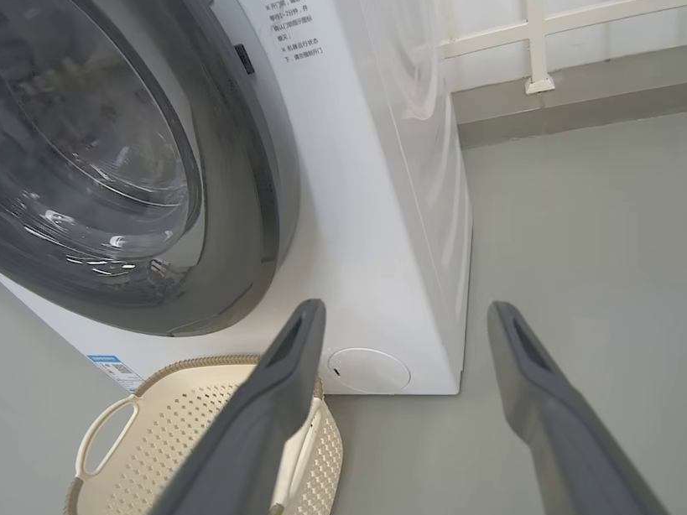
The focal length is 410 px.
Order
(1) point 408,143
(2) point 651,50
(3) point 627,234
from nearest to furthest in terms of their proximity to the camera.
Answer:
(1) point 408,143
(3) point 627,234
(2) point 651,50

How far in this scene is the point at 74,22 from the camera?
0.300m

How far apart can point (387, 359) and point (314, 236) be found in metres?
0.175

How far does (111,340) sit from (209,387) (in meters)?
0.164

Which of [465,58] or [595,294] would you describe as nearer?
[595,294]

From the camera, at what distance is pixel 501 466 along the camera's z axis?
0.411 metres

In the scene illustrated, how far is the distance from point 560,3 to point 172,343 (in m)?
1.005

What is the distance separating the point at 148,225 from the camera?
44.2 cm

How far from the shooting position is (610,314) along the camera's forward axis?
1.613 ft

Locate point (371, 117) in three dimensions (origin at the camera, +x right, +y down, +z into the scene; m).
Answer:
(0.020, -0.097, 0.281)

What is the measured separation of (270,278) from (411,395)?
0.879ft

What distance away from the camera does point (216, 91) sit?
0.258 m

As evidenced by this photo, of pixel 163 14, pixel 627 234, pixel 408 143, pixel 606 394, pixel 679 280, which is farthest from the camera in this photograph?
pixel 627 234

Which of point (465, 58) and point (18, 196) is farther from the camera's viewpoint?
point (465, 58)

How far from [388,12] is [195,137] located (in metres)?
0.187

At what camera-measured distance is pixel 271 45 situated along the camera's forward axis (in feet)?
0.879

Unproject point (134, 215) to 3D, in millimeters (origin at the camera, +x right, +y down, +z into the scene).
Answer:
(-217, -45, 455)

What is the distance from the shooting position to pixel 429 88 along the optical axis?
0.449 m

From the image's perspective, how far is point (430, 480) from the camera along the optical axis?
1.416ft

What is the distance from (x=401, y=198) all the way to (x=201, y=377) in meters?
0.383

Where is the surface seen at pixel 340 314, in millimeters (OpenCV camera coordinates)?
(-1, 59, 429)

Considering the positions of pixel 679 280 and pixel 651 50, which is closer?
pixel 679 280

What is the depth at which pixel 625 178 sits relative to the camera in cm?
67.9
